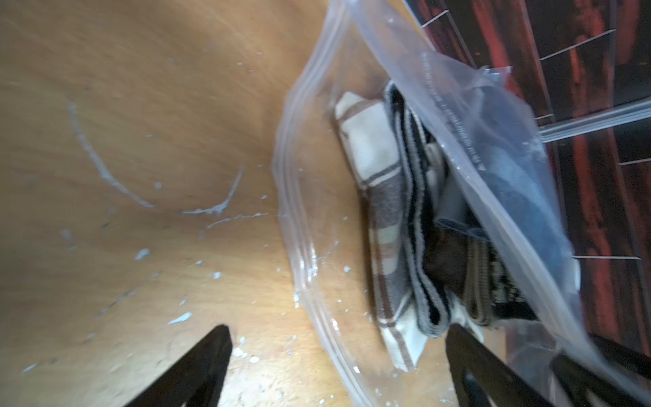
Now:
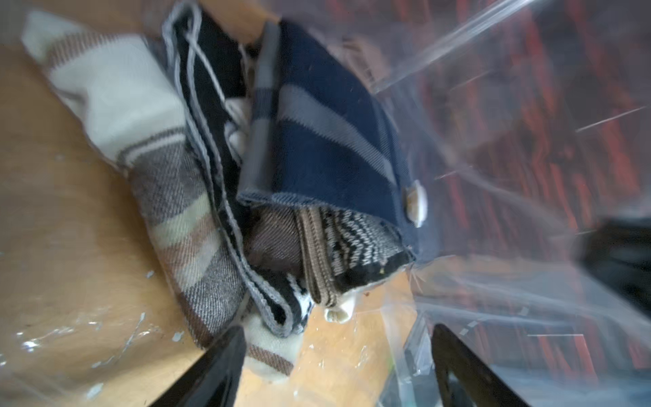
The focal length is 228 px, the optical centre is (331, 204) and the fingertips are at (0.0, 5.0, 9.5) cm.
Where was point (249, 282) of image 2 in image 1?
[417, 282]
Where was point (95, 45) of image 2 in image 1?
[366, 107]
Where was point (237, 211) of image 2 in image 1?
[425, 228]
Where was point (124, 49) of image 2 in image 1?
[376, 109]
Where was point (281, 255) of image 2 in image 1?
[450, 270]
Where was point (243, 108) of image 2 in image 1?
[437, 150]
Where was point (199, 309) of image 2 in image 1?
[390, 290]
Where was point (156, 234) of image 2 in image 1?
[380, 233]
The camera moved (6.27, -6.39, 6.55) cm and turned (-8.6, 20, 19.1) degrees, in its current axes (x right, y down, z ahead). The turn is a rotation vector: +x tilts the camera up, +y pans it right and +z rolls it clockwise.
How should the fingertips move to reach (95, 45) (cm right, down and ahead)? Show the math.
Same point in image 1: (366, 107)
Lens distortion: small
Without the rotation = (366, 107) rotated by (8.6, -20, -19.1) degrees = (242, 67)
Parallax in x = 242 - 95 = 147 px
Pixels from centre = 242 - 331 = -89 px
Depth = (focal length × move right - pixels from centre × move ahead) / parallax = (228 × 6.27 - (-89) × 6.55) / 147 = (1429.56 - (-582.95)) / 147 = 2012.51 / 147 = 13.7 cm
Right of the camera ≈ -14.2 cm
Down from the camera ≈ -9.0 cm
From the fingertips = (right, down, depth) - fingertips = (-14.2, -9.0, 13.7) - (0.0, 5.0, 9.5) = (-14.2, -14.0, 4.2) cm
Between the fingers? no
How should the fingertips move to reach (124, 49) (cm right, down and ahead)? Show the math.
Same point in image 1: (376, 109)
Lens distortion: small
Without the rotation = (376, 109) rotated by (8.6, -20, -19.1) degrees = (254, 67)
Parallax in x = 254 - 124 = 130 px
Pixels from centre = 254 - 331 = -77 px
Depth = (focal length × move right - pixels from centre × move ahead) / parallax = (228 × 6.27 - (-77) × 6.55) / 130 = (1429.56 - (-504.35)) / 130 = 1933.91 / 130 = 14.9 cm
Right of the camera ≈ -13.6 cm
Down from the camera ≈ -9.6 cm
From the fingertips = (right, down, depth) - fingertips = (-13.6, -9.6, 14.9) - (0.0, 5.0, 9.5) = (-13.6, -14.6, 5.4) cm
Between the fingers? no
